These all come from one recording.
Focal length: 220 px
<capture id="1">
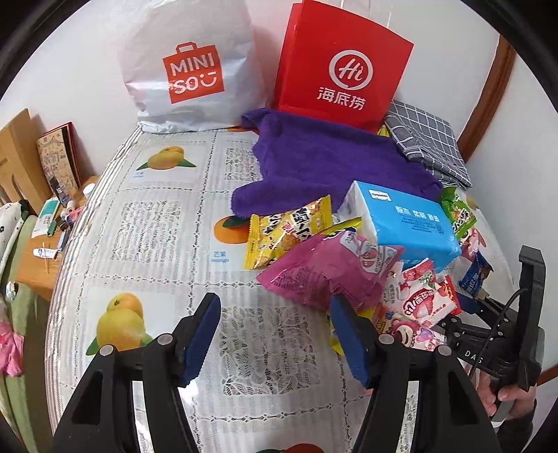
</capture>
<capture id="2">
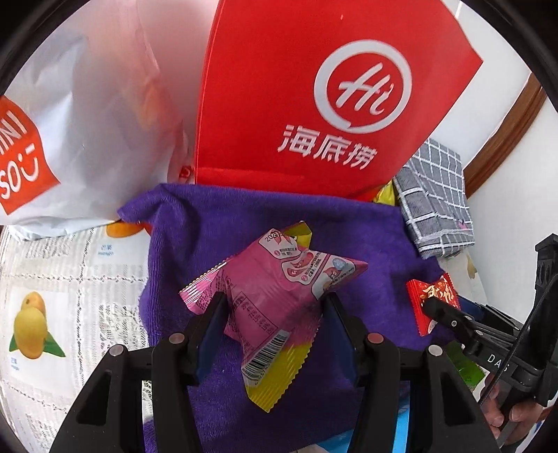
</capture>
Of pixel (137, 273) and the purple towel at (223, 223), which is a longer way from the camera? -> purple towel at (223, 223)
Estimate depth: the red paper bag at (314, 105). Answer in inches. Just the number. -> 5.1
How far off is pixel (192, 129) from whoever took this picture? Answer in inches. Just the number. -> 8.6
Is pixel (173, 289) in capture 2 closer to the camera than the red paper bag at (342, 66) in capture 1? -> yes
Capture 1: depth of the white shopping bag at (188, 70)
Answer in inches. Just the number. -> 9.0
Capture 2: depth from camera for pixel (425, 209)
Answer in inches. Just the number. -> 9.0
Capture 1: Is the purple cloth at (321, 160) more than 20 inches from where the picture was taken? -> no
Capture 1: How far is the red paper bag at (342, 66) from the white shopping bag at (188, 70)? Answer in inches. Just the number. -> 10.0
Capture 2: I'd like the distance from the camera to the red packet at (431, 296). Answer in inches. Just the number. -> 5.8
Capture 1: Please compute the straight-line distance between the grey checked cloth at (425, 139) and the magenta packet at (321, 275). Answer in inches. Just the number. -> 20.5
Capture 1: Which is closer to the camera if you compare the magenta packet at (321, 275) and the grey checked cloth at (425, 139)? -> magenta packet
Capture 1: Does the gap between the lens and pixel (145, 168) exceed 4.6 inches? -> yes
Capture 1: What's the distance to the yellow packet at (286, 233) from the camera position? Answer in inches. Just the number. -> 7.3
